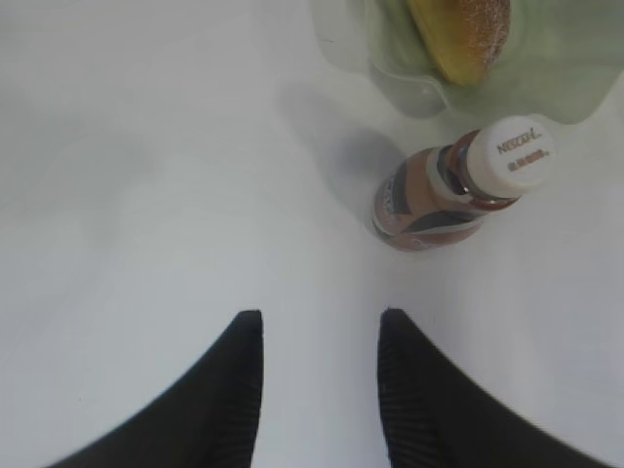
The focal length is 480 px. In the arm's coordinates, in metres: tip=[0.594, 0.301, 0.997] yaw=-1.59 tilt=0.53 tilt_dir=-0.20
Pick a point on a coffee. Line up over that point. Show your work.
Coffee: pixel (468, 186)
Spot straight below the gripper: (284, 308)
Gap right in the picture: about 0.075 m
Gap up in the picture: about 0.059 m
Picture right, in the arm's axes = (cos(yaw), sin(yaw)) = (cos(-1.59), sin(-1.59)) = (-0.019, -1.000)
Picture up, in the arm's axes = (-sin(yaw), cos(yaw)) = (1.000, -0.019)
Move = gap right * picture right + gap up * picture up = 0.075 * (-0.019, -1.000) + 0.059 * (1.000, -0.019) = (0.058, -0.076) m
Target = tip + move = (0.594, 0.301) + (0.058, -0.076) = (0.652, 0.225) m
Length of the move = sqrt(0.058^2 + (-0.076)^2) = 0.096 m
Lined up already (within 0.02 m)? 0.096 >= 0.02, so no
